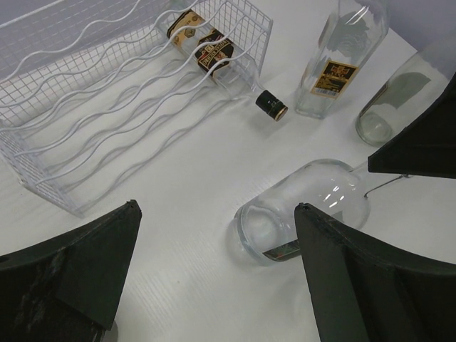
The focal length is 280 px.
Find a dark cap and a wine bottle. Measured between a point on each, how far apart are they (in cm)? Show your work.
Dark cap: at (268, 102), depth ≈ 44.3 cm
Wine bottle: at (236, 75), depth ≈ 52.3 cm
Offset in the image plane ≈ 8.7 cm
Depth offset = 52.3 − 44.3 = 8.0 cm
Total distance = √(offset in the image plane² + depth offset²) = √(8.7² + 8.0²) = 11.8 cm
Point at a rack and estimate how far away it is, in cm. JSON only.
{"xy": [73, 56], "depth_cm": 49.8}
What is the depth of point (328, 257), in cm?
10.3
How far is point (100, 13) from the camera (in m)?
0.48
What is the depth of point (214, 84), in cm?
51.4
